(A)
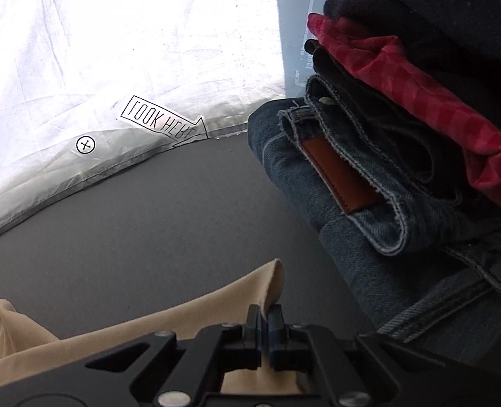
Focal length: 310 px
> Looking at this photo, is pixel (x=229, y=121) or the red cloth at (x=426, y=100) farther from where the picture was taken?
pixel (x=229, y=121)
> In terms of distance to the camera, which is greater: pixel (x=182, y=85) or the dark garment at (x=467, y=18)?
pixel (x=182, y=85)
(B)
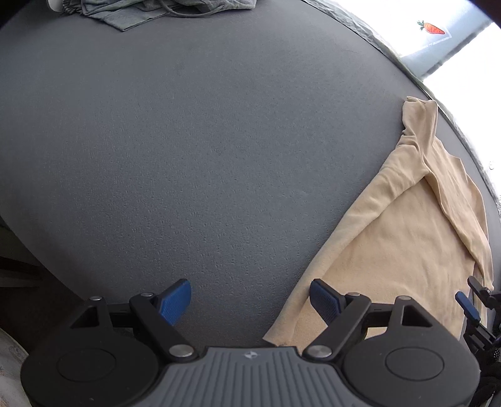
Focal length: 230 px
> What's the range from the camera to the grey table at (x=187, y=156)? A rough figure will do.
20 cm
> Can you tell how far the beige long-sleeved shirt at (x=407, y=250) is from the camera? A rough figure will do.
25 cm
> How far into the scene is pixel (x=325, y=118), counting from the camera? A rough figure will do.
27 cm
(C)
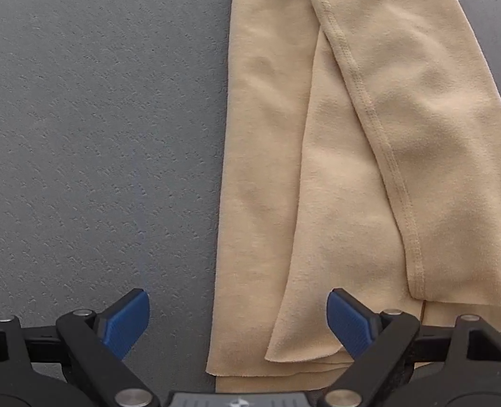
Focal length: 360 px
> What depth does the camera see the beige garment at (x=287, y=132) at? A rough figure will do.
18 cm
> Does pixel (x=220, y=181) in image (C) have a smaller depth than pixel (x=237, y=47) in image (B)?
yes
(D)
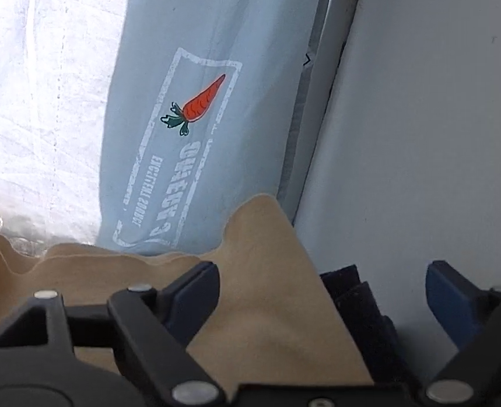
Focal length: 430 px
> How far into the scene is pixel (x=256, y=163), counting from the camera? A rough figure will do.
41 cm
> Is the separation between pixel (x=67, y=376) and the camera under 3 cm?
no
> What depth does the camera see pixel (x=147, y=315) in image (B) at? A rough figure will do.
8 cm
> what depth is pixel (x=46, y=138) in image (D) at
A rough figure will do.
40 cm
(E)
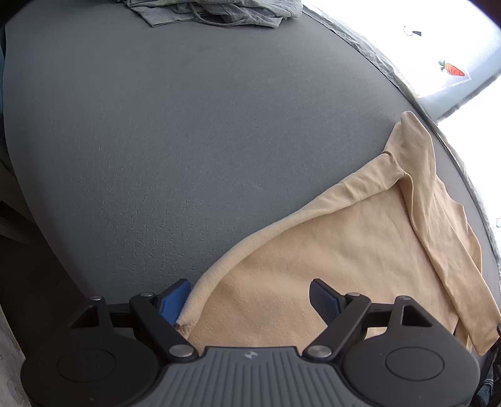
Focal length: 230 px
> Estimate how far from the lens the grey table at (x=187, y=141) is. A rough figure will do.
22 cm
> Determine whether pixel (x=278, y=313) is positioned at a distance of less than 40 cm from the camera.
yes
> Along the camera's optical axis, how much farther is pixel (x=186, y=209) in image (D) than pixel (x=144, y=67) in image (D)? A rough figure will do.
7 cm
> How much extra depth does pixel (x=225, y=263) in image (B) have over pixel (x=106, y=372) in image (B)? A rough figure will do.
15 cm
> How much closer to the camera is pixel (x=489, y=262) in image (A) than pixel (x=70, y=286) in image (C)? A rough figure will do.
3 cm
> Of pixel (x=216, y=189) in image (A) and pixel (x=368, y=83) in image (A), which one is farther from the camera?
pixel (x=216, y=189) in image (A)
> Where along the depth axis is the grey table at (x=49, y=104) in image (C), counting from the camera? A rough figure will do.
16 cm
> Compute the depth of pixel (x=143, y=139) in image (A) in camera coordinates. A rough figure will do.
44 cm
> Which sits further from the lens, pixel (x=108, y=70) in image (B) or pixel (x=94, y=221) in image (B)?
pixel (x=108, y=70) in image (B)
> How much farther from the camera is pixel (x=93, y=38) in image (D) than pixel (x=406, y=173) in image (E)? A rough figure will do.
7 cm
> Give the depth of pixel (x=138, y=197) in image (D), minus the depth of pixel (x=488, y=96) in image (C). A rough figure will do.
27 cm
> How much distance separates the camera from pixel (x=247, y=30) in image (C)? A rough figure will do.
18 cm
